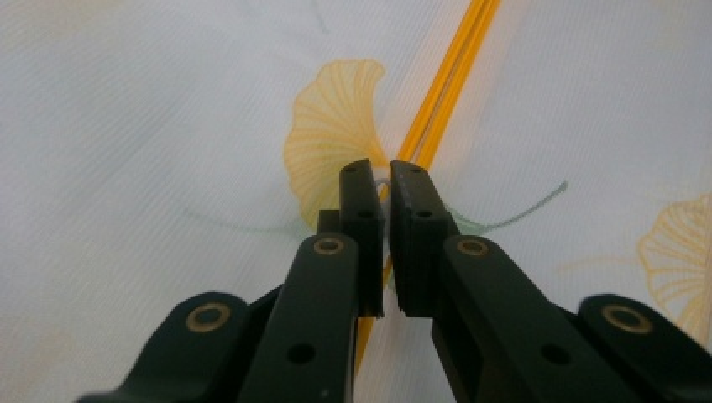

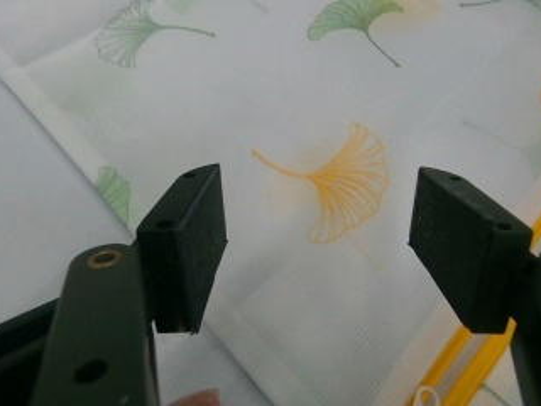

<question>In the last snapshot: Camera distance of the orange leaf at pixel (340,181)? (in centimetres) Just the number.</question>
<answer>15.5</answer>
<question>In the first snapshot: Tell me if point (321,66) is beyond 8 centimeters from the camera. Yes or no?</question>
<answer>yes</answer>
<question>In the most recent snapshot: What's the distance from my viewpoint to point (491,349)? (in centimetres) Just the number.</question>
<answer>12.2</answer>
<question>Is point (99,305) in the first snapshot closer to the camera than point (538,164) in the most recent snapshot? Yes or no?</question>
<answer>yes</answer>
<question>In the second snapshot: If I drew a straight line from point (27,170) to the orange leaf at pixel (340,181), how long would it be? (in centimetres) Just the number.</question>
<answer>13.6</answer>
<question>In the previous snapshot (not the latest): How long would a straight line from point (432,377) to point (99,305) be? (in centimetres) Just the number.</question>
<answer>9.3</answer>
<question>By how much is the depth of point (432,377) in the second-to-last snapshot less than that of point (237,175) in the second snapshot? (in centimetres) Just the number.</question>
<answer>5.6</answer>
